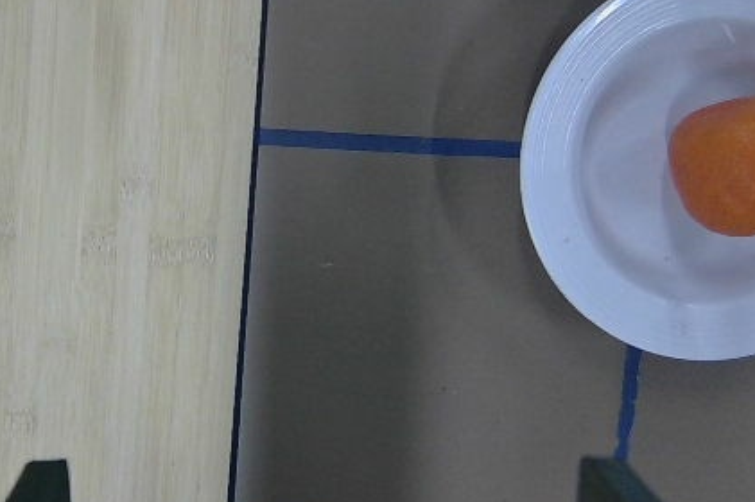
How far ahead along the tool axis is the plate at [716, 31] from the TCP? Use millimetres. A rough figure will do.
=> about 314 mm
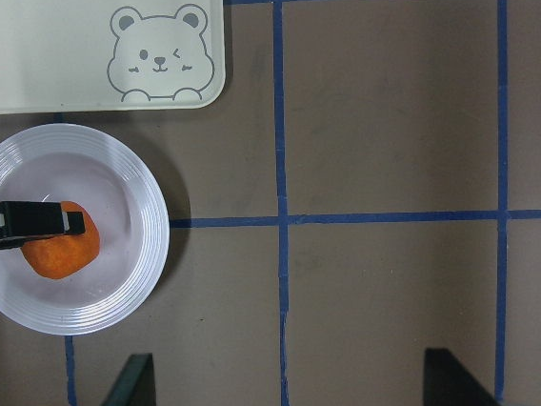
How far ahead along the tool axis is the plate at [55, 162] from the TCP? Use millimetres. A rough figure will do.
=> about 312 mm
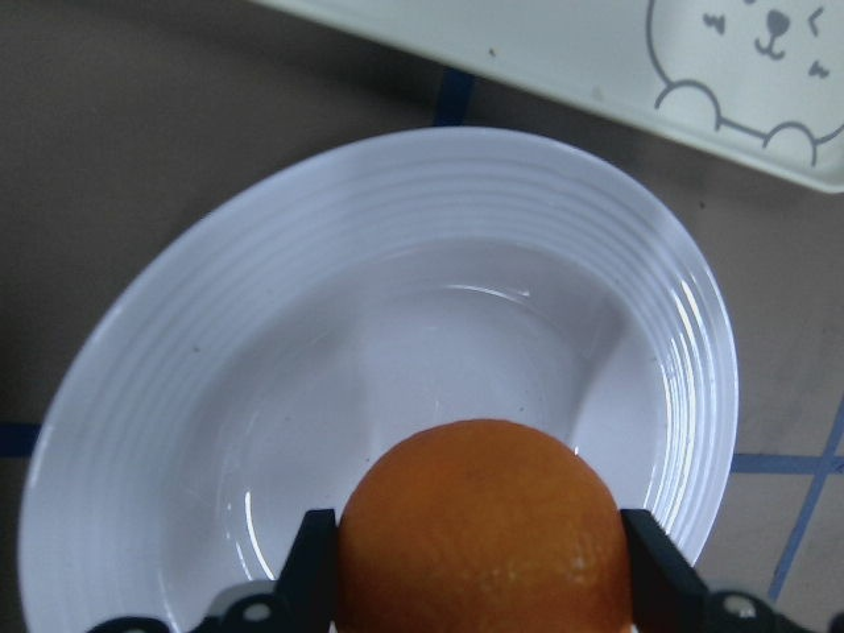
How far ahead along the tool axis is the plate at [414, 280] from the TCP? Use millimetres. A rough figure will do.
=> about 25 mm
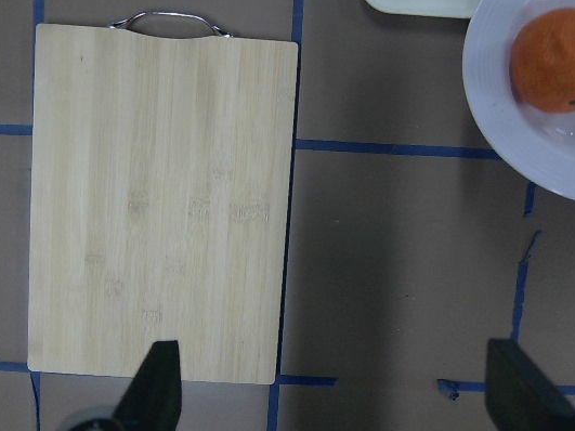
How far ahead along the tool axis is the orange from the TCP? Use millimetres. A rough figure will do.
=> about 217 mm
